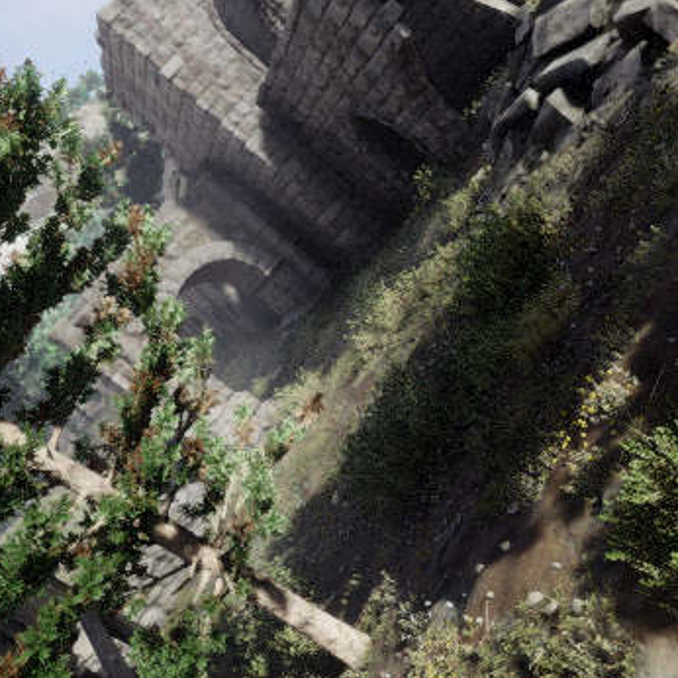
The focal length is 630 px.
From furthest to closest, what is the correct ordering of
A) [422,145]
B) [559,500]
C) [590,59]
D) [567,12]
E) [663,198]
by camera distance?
[422,145] > [567,12] > [590,59] > [663,198] > [559,500]

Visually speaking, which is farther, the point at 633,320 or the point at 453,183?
the point at 453,183

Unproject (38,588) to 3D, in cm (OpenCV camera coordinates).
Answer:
(-290, 240, 572)

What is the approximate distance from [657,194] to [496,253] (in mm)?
2974

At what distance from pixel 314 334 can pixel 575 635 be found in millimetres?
14582

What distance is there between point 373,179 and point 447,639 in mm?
13584

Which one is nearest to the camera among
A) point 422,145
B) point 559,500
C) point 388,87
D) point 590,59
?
point 559,500

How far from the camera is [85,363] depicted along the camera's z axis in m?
6.42

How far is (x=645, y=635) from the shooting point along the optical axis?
388 centimetres

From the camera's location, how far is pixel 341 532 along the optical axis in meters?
9.56

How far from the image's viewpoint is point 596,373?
5687mm

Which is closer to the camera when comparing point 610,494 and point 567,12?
point 610,494

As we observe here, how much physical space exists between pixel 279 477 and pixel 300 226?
28.7ft

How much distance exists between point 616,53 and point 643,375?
5.86 m

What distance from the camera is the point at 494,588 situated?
5367 mm

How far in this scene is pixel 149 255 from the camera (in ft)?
18.3

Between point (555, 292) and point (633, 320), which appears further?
point (555, 292)

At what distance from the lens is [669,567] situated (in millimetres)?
3996

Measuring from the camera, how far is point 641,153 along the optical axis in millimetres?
7052

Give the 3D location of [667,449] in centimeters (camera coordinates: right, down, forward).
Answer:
(206, 71, 413)

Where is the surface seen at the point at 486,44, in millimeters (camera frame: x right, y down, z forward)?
(3467, -7047, 15621)

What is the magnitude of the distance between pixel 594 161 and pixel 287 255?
41.6ft

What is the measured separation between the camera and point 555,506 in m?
5.15
